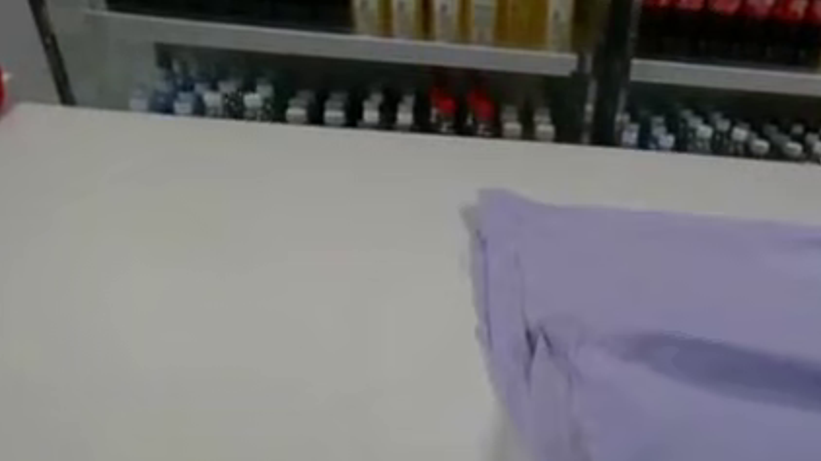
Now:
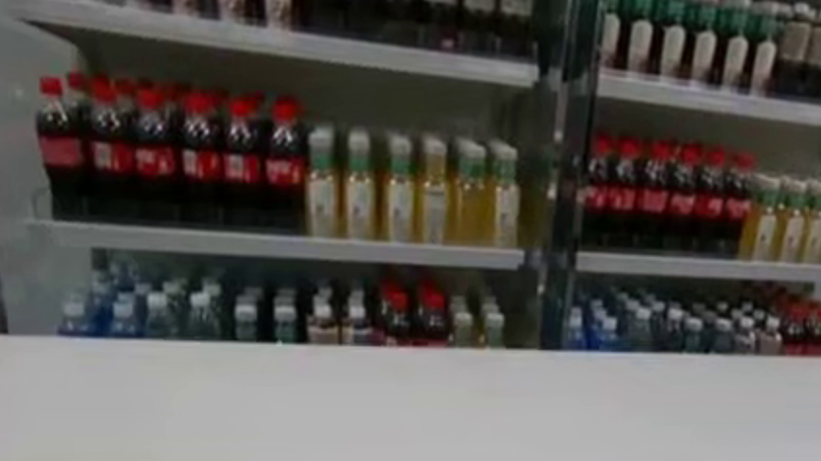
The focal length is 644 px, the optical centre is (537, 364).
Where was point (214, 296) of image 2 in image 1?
[267, 97]
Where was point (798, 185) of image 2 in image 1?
out of view
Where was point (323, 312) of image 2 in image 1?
[372, 117]
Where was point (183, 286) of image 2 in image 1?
[239, 87]
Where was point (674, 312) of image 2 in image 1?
[739, 132]
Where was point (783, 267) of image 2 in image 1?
out of view
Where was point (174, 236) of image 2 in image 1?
[221, 30]
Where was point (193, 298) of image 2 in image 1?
[247, 98]
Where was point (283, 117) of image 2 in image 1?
out of view
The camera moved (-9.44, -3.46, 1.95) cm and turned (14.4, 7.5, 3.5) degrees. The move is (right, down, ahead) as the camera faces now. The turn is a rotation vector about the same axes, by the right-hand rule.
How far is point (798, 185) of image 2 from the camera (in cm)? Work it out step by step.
In image 1: out of view, so can't triangulate
Estimated depth ≈ 149.3 cm
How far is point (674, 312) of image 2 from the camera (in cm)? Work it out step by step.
In image 1: (739, 132)
Lens distortion: small
Corrected for the turn = (739, 132) rotated by (-14.4, -7.5, -3.5) degrees = (632, 299)
Disparity in x = 632 - 674 = -42 px
Pixels from centre = 632 - 537 = 95 px
Depth = (focal length × move right - pixels from centre × move ahead) / disparity = (644 × (-9.44) - 95 × 1.95) / (-42) = (-6079.36 - 185.25) / (-42) = -6264.61 / (-42) = 149.2 cm
